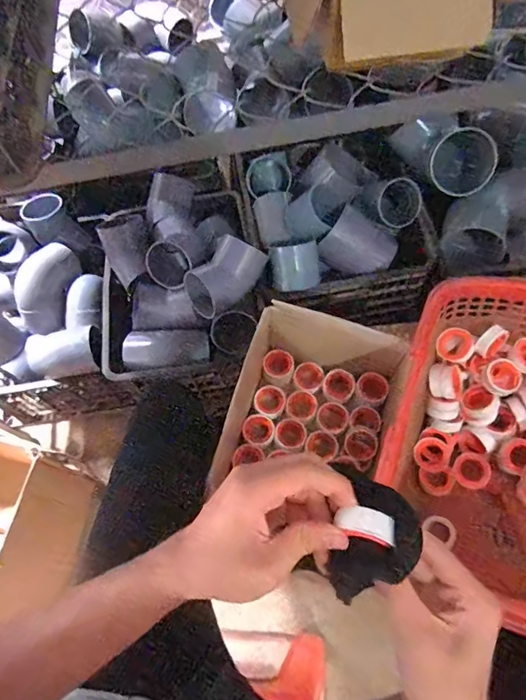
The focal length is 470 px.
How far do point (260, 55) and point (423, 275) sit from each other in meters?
0.652

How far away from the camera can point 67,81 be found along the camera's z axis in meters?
1.118

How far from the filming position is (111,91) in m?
1.136

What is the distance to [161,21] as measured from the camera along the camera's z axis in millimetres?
1225

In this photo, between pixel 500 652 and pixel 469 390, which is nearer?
pixel 500 652

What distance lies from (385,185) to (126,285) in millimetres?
571

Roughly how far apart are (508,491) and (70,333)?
86.1cm

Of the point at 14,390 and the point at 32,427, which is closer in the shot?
the point at 14,390

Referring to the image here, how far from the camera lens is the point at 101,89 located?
3.662 feet

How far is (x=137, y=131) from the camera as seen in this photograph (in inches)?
48.42

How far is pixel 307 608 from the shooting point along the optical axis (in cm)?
101.7

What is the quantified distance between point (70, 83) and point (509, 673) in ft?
4.655

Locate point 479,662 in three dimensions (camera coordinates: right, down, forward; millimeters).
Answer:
(145, 210, 313)

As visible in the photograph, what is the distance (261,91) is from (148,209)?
428 millimetres

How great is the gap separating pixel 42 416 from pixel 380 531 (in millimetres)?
1017

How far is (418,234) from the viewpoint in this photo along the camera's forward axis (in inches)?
37.37

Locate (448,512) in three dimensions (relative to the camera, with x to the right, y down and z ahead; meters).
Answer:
(0.303, 0.264, 0.757)

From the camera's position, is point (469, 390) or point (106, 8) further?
point (106, 8)

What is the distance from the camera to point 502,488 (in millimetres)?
740

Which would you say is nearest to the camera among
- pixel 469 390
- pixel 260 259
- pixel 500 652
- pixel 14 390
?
pixel 500 652

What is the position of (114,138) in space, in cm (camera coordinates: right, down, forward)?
(-38.5, -54.9, 120.6)

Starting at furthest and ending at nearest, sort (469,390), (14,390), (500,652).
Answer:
(14,390) → (469,390) → (500,652)

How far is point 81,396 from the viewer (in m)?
1.119
